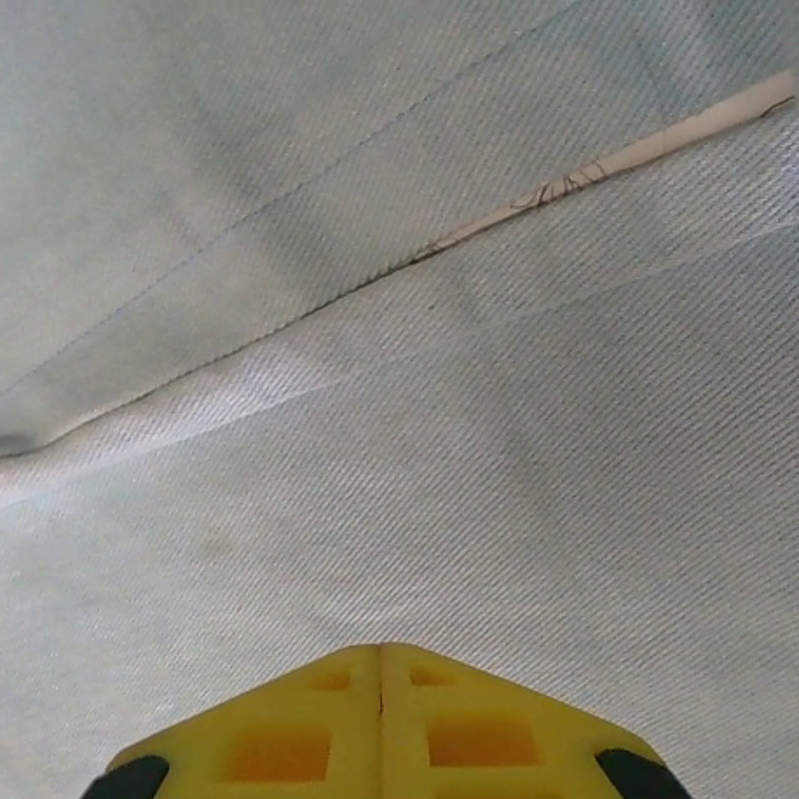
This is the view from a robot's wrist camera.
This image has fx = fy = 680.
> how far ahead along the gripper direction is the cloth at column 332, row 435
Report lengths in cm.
Approximately 6.9 cm.
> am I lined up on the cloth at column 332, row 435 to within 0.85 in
Yes
